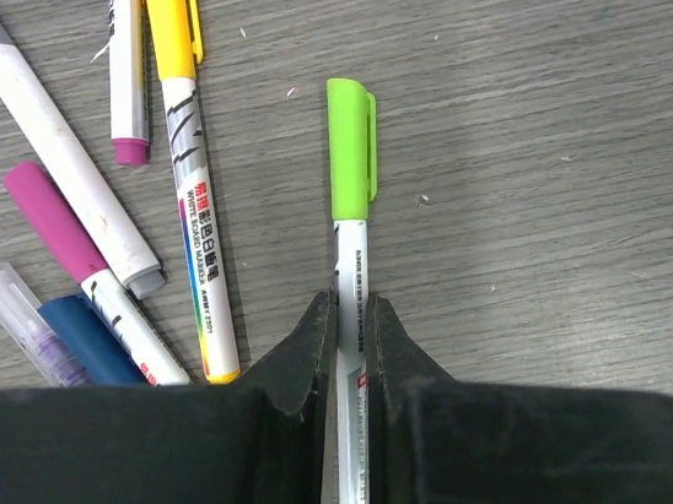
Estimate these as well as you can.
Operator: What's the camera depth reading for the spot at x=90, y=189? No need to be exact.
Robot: 6 inches
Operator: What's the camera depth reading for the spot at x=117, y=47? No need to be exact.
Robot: 6 inches
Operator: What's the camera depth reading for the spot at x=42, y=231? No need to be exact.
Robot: 6 inches
